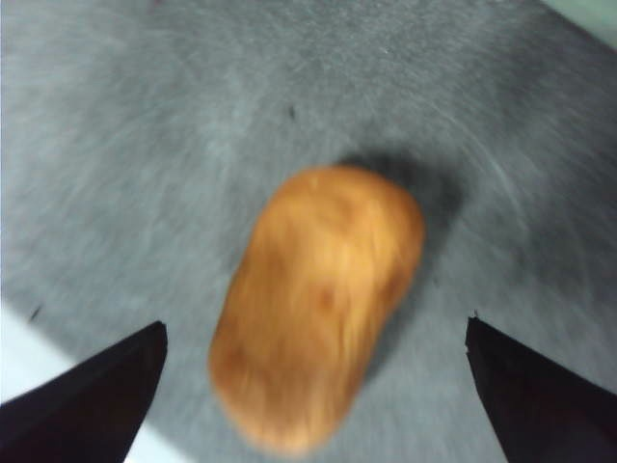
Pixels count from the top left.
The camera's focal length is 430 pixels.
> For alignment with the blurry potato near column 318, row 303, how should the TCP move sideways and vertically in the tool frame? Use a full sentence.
The end effector points straight at the blurry potato near column 318, row 303 after shifting 0.0 inches left and 0.5 inches up.
